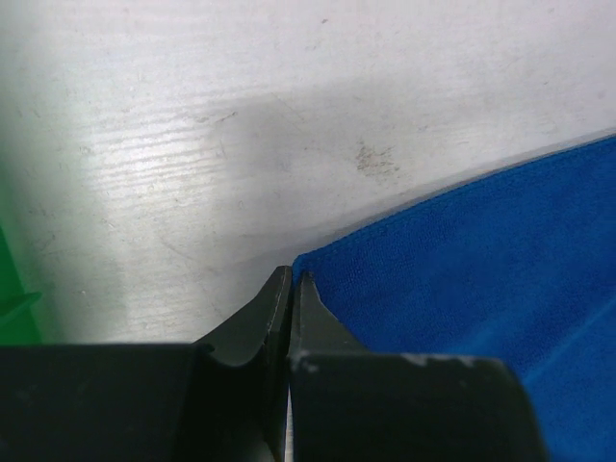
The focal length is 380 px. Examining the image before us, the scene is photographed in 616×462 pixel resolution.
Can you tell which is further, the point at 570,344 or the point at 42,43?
the point at 570,344

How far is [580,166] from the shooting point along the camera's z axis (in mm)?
169

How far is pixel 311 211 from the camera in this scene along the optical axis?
0.160 m

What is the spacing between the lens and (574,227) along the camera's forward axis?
6.87 inches

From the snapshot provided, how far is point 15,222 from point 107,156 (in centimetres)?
4.4

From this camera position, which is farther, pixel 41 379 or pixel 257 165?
pixel 257 165

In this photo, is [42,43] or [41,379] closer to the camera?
[41,379]

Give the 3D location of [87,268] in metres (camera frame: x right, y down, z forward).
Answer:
(-0.089, 0.013, 0.152)

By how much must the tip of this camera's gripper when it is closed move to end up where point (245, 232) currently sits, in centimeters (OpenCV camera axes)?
(-2.0, -1.8, 0.9)

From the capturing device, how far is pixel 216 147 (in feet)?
0.491

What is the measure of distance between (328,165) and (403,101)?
0.041 meters

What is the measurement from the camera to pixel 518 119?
165 mm

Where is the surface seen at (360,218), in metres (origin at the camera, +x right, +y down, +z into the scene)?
(0.023, -0.008, 0.164)

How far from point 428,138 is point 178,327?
0.135 meters

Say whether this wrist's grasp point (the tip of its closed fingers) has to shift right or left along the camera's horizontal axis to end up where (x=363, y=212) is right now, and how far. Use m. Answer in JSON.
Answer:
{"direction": "right", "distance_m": 0.030}

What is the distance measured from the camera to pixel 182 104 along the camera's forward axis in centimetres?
14.5

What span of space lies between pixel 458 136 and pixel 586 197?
69mm

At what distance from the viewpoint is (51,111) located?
0.138 meters

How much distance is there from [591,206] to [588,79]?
5.7 cm

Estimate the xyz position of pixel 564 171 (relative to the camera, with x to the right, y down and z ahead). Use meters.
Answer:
(0.116, -0.029, 0.168)

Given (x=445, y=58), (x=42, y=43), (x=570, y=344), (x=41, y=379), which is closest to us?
(x=41, y=379)

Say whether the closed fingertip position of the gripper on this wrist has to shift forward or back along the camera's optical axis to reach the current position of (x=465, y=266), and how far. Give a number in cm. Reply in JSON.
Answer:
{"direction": "forward", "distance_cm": 2.2}

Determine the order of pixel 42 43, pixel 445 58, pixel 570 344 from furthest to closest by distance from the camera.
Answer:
pixel 570 344, pixel 445 58, pixel 42 43

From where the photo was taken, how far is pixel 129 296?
157 millimetres

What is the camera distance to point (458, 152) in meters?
0.164

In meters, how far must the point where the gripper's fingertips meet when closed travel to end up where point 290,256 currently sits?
0.016

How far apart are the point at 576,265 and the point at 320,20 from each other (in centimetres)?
16.0
